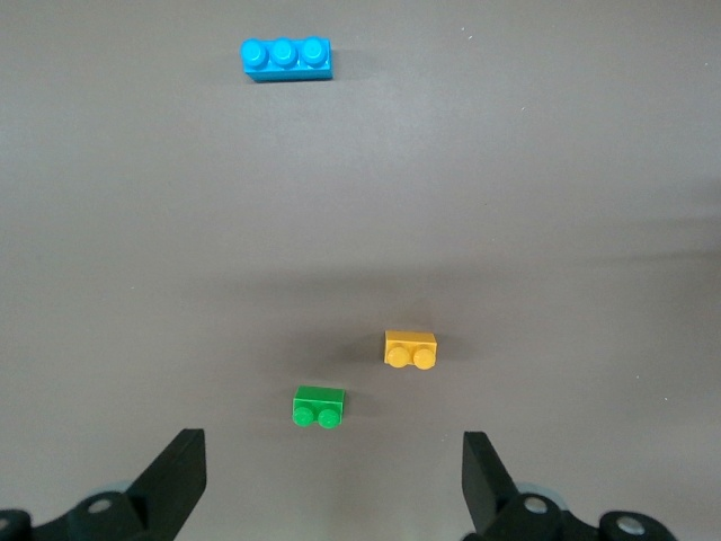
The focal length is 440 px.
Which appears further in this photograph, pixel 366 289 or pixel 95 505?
pixel 366 289

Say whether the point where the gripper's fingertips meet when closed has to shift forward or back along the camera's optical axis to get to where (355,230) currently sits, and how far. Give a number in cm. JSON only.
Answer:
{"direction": "forward", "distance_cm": 37.7}

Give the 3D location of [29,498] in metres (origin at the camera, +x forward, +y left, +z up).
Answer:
(0.624, 0.480, -0.321)

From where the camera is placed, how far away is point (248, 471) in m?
0.614

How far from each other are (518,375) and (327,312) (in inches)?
10.58

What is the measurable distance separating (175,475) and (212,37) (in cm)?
50.8

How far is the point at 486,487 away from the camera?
12.4 cm

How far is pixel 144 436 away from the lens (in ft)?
1.977

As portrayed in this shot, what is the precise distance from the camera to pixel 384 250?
54.6cm

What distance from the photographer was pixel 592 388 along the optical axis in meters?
0.585

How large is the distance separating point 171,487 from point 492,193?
48.4cm

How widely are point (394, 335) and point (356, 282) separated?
0.271ft

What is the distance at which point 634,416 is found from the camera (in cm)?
59.3

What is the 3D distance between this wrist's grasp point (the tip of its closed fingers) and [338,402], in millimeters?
403

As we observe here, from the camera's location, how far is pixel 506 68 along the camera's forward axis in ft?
1.643

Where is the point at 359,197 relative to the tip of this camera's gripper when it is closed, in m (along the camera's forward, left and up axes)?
(0.368, -0.005, 0.157)

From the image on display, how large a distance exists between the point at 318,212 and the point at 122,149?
246mm

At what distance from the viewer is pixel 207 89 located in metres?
0.506

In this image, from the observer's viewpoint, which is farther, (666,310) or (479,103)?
(666,310)

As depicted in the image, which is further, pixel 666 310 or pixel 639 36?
pixel 666 310

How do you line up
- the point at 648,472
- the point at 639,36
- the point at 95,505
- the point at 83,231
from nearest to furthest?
the point at 95,505, the point at 639,36, the point at 83,231, the point at 648,472

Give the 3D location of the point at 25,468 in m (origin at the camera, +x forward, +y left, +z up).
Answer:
(0.613, 0.479, -0.273)

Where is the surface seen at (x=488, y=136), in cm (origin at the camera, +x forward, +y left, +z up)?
(51.7, -14.8, 16.4)

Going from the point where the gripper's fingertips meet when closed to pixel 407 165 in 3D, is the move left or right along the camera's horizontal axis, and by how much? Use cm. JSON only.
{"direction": "right", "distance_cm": 6.2}

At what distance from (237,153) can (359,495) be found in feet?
1.617

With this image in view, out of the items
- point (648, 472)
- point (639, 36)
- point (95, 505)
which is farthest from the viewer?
point (648, 472)

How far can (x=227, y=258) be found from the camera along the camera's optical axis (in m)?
0.549
